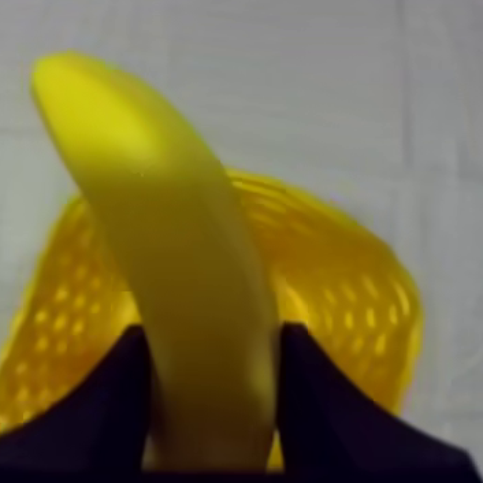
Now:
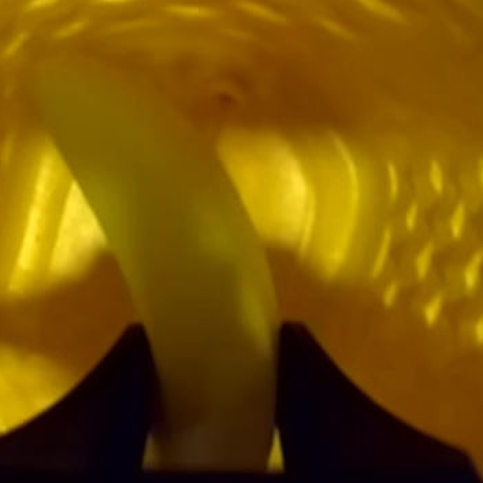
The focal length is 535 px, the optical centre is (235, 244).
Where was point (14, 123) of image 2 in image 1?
[114, 279]
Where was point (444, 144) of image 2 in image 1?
[352, 301]
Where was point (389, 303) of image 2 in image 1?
hidden
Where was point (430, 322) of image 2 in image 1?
hidden
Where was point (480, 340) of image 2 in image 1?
hidden
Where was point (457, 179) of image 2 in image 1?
[360, 321]
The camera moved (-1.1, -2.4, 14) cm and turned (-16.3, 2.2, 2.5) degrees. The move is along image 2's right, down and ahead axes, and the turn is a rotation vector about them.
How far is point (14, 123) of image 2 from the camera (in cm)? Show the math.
Same point in image 1: (114, 279)
Lens distortion: too large to triangulate
Estimated depth ≈ 16.7 cm
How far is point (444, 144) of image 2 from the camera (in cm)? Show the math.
Same point in image 1: (352, 301)
Lens distortion: too large to triangulate
Estimated depth ≈ 15.8 cm
